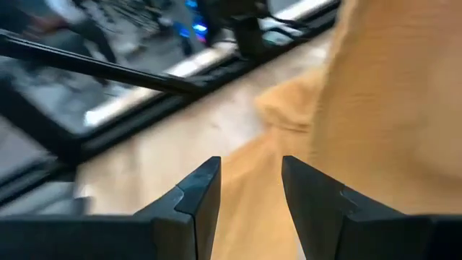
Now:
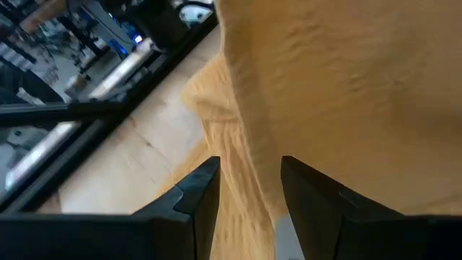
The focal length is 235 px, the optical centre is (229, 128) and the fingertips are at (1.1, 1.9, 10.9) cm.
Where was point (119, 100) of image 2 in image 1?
[199, 85]
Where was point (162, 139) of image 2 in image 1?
[228, 126]
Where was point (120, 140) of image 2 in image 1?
[191, 115]
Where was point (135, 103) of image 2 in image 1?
[207, 91]
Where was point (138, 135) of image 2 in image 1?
[207, 116]
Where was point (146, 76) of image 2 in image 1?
[226, 75]
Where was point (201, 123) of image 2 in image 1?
[264, 124]
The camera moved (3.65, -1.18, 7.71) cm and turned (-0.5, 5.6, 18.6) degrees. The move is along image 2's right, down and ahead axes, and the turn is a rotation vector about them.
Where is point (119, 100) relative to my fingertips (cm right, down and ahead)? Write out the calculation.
In image 1: (199, 85)
Lens distortion: small
Without the rotation = (199, 85) rotated by (0.5, -5.6, -18.6) degrees = (163, 98)
Shift in x = 163 - 119 = 44 px
Pixels from centre = 163 - 229 = -66 px
Depth = (focal length * move right - pixels from centre * move ahead) / shift = (235 * 3.65 - (-66) * 7.71) / 44 = (857.75 - (-508.86)) / 44 = 1366.61 / 44 = 31.1 cm
Right of the camera: about -14.7 cm
Down from the camera: about -3.8 cm
From the fingertips = (right, down, depth) - fingertips = (-14.7, -3.8, 31.1) - (1.1, 1.9, 10.9) = (-15.8, -5.7, 20.2) cm
Would closing now pinch that exact spot? no
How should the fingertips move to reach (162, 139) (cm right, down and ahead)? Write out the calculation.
In image 1: (228, 126)
Lens distortion: small
Without the rotation = (228, 126) rotated by (0.5, -5.6, -18.6) degrees = (204, 128)
Shift in x = 204 - 162 = 42 px
Pixels from centre = 204 - 229 = -25 px
Depth = (focal length * move right - pixels from centre * move ahead) / shift = (235 * 3.65 - (-25) * 7.71) / 42 = (857.75 - (-192.75)) / 42 = 1050.5 / 42 = 25.0 cm
Right of the camera = (x - centre x) * depth / focal length = (162 - 229) * 25.0 / 235 = -7.1 cm
Down from the camera = (y - centre y) * depth / focal length = (139 - 128) * 25.0 / 235 = 1.2 cm
From the fingertips = (right, down, depth) - fingertips = (-7.1, 1.2, 25.0) - (1.1, 1.9, 10.9) = (-8.2, -0.7, 14.1) cm
Would closing now pinch that exact spot? no
